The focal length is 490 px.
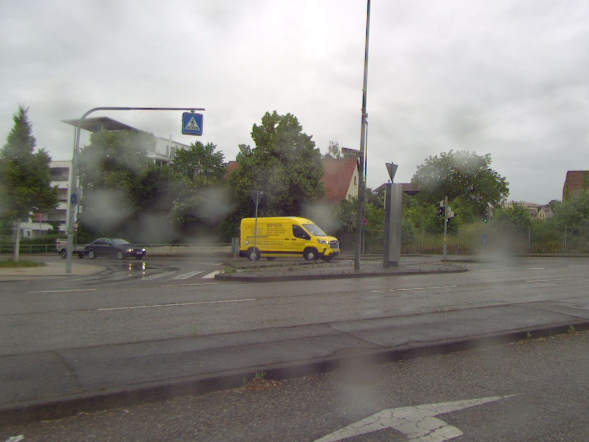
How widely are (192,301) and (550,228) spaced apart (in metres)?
33.7

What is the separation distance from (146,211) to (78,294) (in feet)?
119

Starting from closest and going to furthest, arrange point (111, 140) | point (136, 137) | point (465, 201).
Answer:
point (111, 140) → point (136, 137) → point (465, 201)

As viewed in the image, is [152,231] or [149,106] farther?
[152,231]

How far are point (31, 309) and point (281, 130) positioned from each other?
112ft

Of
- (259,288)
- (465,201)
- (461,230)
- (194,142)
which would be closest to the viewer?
(259,288)

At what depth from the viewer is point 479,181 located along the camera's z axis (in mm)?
75882

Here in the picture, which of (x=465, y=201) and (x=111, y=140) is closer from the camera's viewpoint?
(x=111, y=140)

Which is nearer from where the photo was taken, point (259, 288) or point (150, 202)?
point (259, 288)

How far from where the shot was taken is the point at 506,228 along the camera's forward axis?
119 feet

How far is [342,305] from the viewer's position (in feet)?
29.6

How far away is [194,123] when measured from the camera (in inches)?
791

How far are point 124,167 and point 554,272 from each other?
39.2m

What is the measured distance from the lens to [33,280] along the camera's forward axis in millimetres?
13148

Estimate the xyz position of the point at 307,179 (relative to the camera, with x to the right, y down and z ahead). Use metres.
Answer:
(1.00, -3.16, 38.77)

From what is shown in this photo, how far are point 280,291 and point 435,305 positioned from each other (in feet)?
12.5

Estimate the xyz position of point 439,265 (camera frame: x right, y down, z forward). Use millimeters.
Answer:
(5229, 1520, 17545)

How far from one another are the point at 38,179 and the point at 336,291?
2004 cm

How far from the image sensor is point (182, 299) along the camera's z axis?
9.16 meters

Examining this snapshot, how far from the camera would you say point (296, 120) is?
40230 millimetres

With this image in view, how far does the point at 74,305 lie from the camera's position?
8.53 m

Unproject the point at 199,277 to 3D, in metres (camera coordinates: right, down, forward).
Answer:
(-2.63, 1.52, 13.65)

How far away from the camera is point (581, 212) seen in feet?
116
